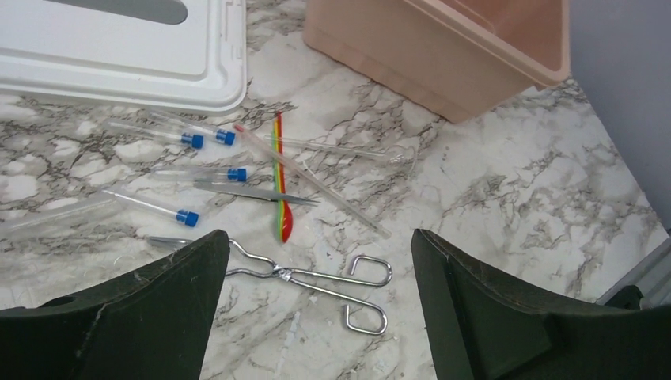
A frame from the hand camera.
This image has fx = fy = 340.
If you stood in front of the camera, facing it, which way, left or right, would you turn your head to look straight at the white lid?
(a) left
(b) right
b
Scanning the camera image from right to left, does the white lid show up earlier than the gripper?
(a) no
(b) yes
a
